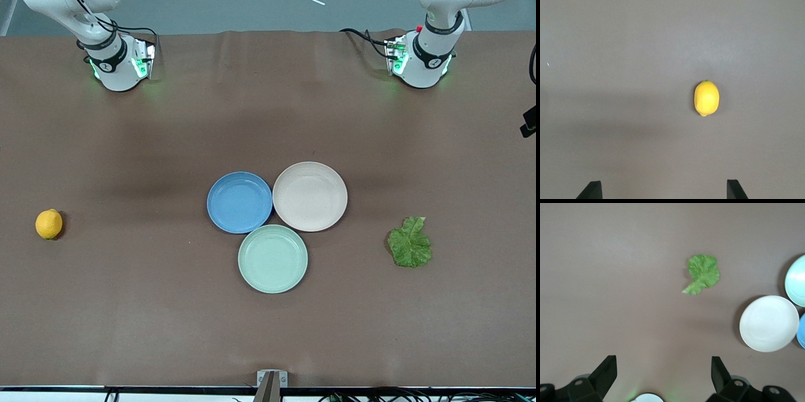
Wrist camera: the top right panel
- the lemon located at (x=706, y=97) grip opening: 6.3 cm.
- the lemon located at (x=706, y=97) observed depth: 50.8 cm.
